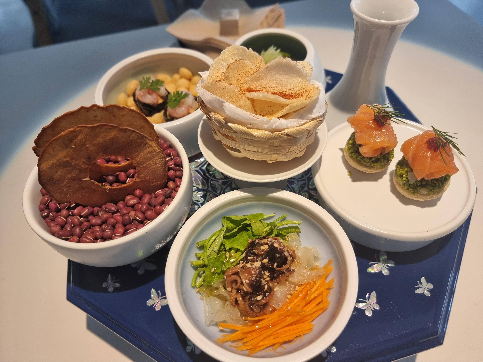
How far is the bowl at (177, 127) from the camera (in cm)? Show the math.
Opposite edges: (95, 102), (212, 60)
Actual size: about 10.7 cm
Size in pixels = sqrt((212 - 95)^2 + (102 - 60)^2) = 124 px
Focal length: about 330 px
Distance from the camera = focal length * actual size / size in pixels = 330 * 10.7 / 124 = 28.5 cm
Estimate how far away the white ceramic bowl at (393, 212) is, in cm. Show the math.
Opposite edges: (314, 182), (475, 182)
Actual size: about 11.5 cm
Size in pixels = 475 - 314 = 161 px
Distance from the camera = focal length * actual size / size in pixels = 330 * 11.5 / 161 = 23.6 cm
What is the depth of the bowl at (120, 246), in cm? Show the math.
Opposite edges: (26, 221), (189, 165)
Actual size: about 12.0 cm
Size in pixels = sqrt((189 - 26)^2 + (221 - 165)^2) = 172 px
Distance from the camera = focal length * actual size / size in pixels = 330 * 12.0 / 172 = 23.0 cm
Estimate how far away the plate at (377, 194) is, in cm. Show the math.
Opposite edges: (315, 185), (476, 185)
Actual size: about 11.5 cm
Size in pixels = 476 - 315 = 161 px
Distance from the camera = focal length * actual size / size in pixels = 330 * 11.5 / 161 = 23.6 cm
